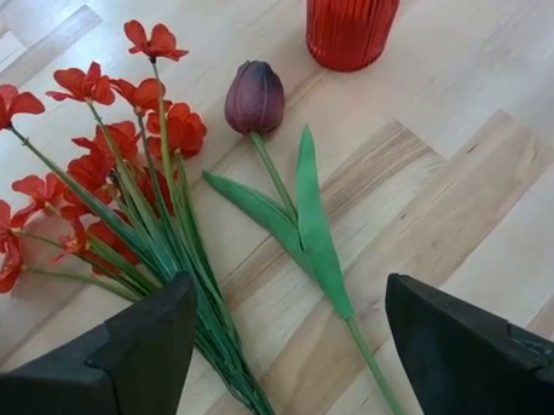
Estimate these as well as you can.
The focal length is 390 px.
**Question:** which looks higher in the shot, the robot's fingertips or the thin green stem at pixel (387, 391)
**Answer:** the robot's fingertips

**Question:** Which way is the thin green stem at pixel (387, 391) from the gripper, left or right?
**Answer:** right

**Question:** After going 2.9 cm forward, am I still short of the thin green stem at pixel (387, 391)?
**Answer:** yes

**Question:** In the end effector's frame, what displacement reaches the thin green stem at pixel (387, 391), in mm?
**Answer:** right by 56 mm, down by 94 mm, forward by 61 mm

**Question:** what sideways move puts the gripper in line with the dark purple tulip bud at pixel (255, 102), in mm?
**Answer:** left by 12 mm

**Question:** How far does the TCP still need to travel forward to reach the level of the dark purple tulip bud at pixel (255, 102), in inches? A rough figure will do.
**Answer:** 5 in

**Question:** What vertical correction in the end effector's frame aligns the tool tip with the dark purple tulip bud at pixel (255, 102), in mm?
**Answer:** up by 43 mm

